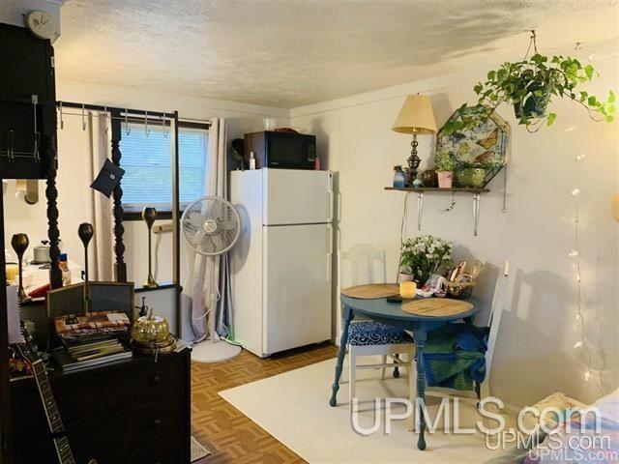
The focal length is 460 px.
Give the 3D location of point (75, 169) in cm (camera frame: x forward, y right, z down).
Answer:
(352, -178, -48)

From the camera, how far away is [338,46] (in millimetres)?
2516

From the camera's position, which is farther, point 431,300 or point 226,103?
point 226,103

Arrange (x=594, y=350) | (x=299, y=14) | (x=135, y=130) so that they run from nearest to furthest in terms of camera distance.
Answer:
(x=299, y=14)
(x=594, y=350)
(x=135, y=130)

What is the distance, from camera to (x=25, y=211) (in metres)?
3.36

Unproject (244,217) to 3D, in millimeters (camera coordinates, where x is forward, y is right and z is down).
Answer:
(4000, -566, -130)

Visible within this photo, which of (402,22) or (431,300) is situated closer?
(402,22)

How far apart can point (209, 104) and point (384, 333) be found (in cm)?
253

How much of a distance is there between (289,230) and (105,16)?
216 cm

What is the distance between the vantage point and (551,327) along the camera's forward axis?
2697 mm

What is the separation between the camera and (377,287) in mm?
3273

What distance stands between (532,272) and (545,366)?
0.56 m

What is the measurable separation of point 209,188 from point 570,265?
2859mm

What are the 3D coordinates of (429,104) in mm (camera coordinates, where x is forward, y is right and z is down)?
(3025, 789, -834)

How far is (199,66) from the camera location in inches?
117

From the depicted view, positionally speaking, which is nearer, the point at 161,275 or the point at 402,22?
the point at 402,22

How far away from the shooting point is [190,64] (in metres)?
2.91

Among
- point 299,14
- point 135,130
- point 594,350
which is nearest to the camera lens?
point 299,14

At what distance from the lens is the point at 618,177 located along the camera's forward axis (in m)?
2.41

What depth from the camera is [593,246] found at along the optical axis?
2.52m

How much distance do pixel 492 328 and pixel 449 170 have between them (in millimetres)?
1036

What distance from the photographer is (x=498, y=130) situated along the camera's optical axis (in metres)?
2.90

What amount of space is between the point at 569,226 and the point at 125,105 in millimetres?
3268
